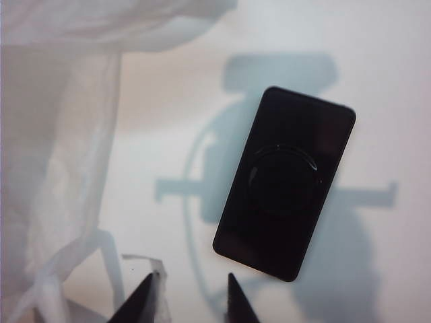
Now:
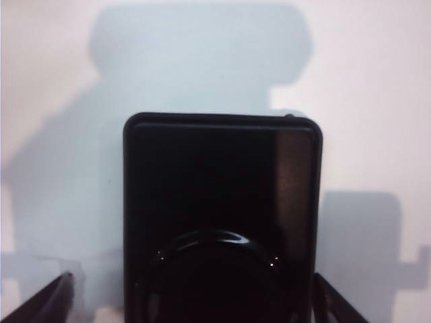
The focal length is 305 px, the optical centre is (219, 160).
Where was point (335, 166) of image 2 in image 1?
[355, 140]
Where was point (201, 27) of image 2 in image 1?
[308, 55]
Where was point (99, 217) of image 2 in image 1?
[229, 132]
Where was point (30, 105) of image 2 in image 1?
[215, 71]
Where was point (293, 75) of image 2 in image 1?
[347, 89]
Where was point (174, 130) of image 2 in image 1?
[283, 98]
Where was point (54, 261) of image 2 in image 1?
[200, 148]
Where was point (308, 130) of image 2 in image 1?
[346, 115]
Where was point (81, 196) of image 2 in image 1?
[224, 120]
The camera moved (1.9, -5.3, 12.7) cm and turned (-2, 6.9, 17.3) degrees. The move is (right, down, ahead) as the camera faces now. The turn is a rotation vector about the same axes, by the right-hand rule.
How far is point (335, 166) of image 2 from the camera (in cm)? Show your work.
Same point in image 1: (355, 140)
Lens distortion: small
With the camera's turn undone = (355, 140) rotated by (2, -6.9, -17.3) degrees = (301, 98)
Parallax in y = 98 - 166 = -68 px
Pixels from centre = 98 - 160 = -62 px
Depth = (focal length * move down - pixels from centre * move ahead) / parallax = (305 * (-5.3) - (-62) * 12.7) / (-68) = (-1616.5 - (-787.4)) / (-68) = -829.1 / (-68) = 12.2 cm
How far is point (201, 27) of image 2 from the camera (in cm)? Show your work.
Same point in image 1: (308, 55)
Lens distortion: small
With the camera's turn undone = (308, 55) rotated by (2, -6.9, -17.3) degrees = (235, 29)
Parallax in x = 235 - 201 = 34 px
Pixels from centre = 235 - 219 = 16 px
Depth = (focal length * move right - pixels from centre * move ahead) / parallax = (305 * 1.9 - 16 * 12.7) / 34 = (579.5 - 203.2) / 34 = 376.3 / 34 = 11.1 cm
